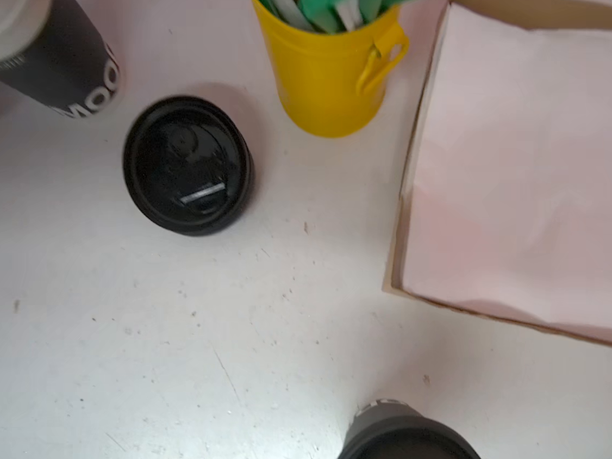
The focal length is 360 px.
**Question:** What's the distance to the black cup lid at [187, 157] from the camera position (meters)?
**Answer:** 0.283 m

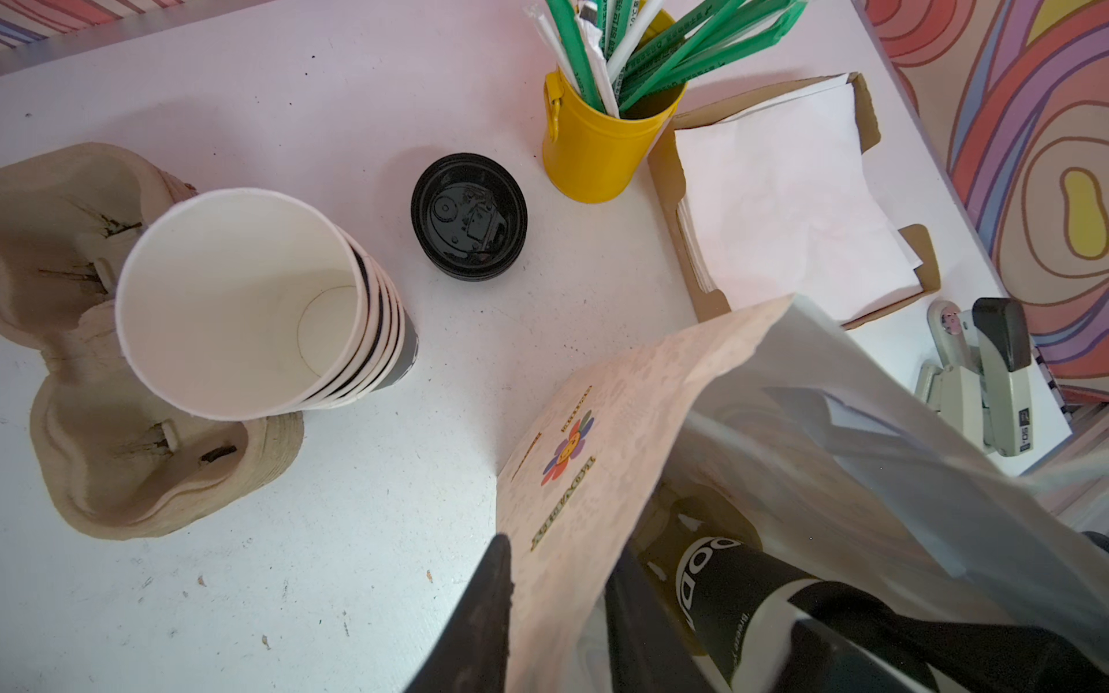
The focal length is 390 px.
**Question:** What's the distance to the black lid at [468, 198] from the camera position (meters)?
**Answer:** 0.324 m

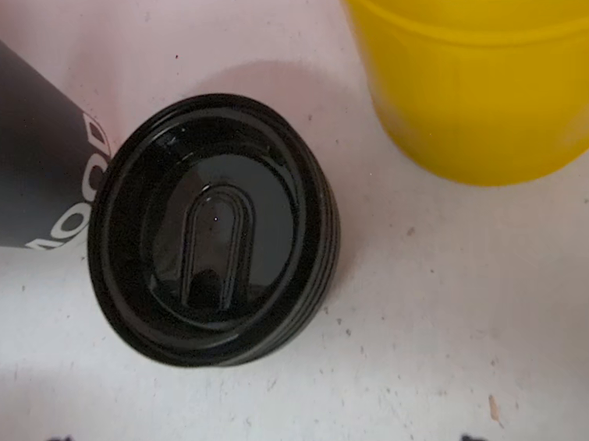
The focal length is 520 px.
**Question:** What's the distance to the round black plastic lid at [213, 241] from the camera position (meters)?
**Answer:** 0.199 m

